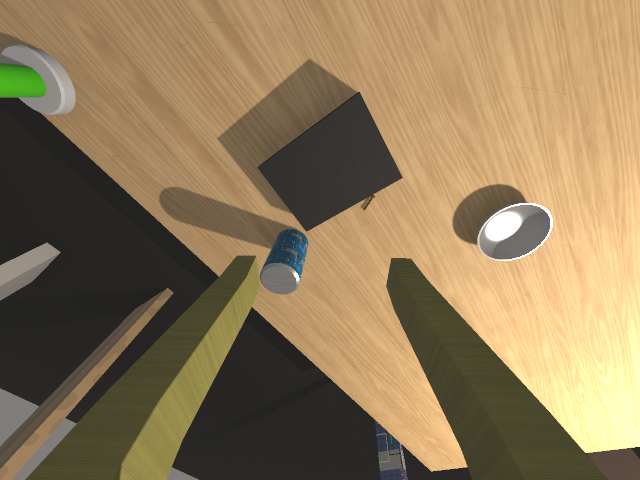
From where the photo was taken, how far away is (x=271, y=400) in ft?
7.474

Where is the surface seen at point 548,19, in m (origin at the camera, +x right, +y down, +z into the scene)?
(0.281, -0.271, 0.295)

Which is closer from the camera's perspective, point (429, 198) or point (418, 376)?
point (429, 198)

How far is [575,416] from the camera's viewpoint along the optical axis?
72.7 centimetres

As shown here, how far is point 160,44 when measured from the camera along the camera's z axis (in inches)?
13.41

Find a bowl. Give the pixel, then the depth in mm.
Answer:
[514, 231], 435 mm

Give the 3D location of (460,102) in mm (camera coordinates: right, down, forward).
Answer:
(203, -198, 346)

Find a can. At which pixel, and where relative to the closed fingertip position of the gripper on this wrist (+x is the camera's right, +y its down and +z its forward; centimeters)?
(285,262), offset (-5.6, 2.1, 26.6)

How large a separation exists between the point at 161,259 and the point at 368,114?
5.252 ft

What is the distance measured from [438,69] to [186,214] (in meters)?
0.491

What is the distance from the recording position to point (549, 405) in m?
0.709

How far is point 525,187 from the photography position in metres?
0.398

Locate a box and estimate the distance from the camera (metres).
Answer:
(332, 165), 0.361 metres

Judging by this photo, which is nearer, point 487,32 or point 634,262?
point 487,32

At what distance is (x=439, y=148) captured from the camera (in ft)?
1.244

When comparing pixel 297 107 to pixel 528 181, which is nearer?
pixel 297 107

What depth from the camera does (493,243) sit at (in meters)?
0.449

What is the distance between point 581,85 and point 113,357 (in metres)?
1.842

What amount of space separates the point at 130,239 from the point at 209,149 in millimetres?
1400

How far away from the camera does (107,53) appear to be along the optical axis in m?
0.352
